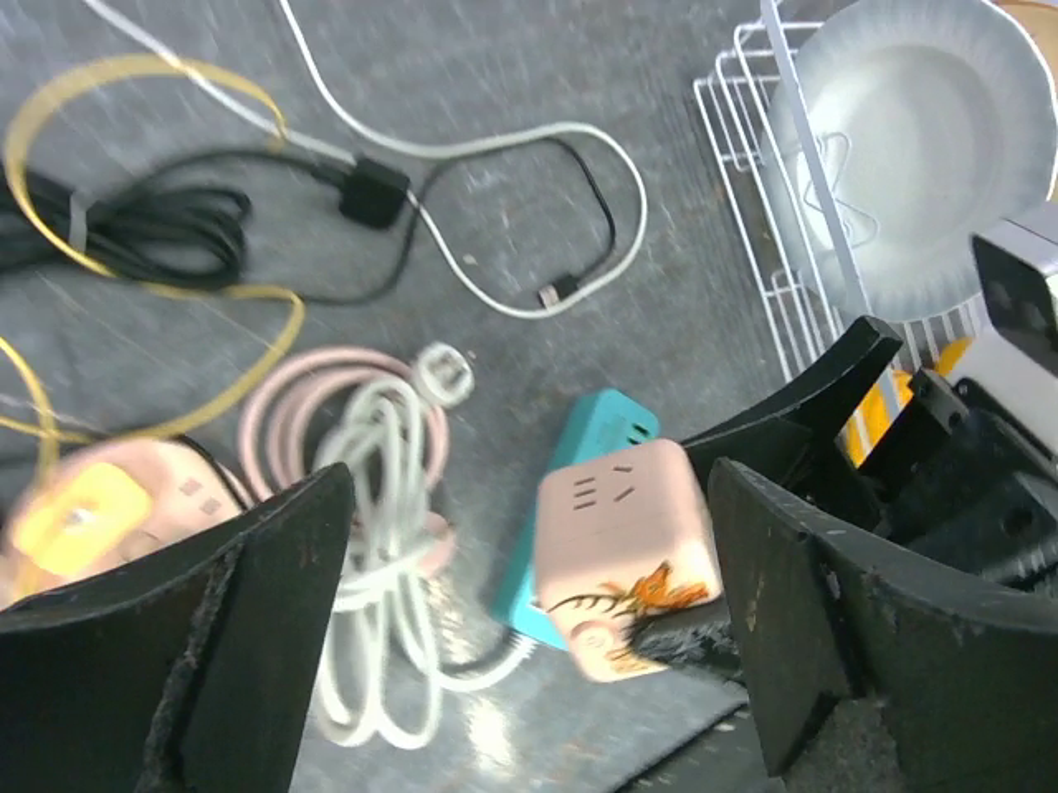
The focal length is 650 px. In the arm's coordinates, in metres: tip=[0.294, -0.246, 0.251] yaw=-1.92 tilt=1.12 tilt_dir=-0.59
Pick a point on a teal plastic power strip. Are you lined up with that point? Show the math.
Teal plastic power strip: pixel (607, 422)
Spot straight below the gripper: (346, 503)
Gap right in the image ≈ 0.152 m
Gap up in the image ≈ 0.050 m
Image right, in the arm's axes = (cos(yaw), sin(yaw)) = (cos(-1.92), sin(-1.92)) = (-0.342, -0.940)
Image up, in the arm's axes = (-sin(yaw), cos(yaw)) = (0.940, -0.342)
Move = gap right * image right + gap up * image up = 0.152 * (-0.342, -0.940) + 0.050 * (0.940, -0.342) = (-0.005, -0.160) m
New position = tip + move = (0.294, -0.246) + (-0.005, -0.160) = (0.289, -0.406) m
Length of the move = sqrt((-0.005)^2 + (-0.160)^2) = 0.160 m
Lined up (within 0.02 m)? 0.160 >= 0.02, so no
